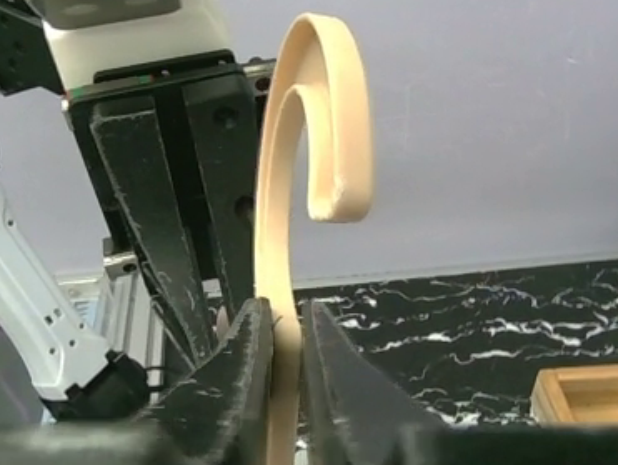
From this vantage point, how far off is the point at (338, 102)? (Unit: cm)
It's 9.9 cm away.
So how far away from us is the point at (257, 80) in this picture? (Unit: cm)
It's 22.2 cm away.
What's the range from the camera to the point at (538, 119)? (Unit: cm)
84.7 cm.
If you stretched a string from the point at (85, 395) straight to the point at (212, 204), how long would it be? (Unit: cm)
~41.6 cm
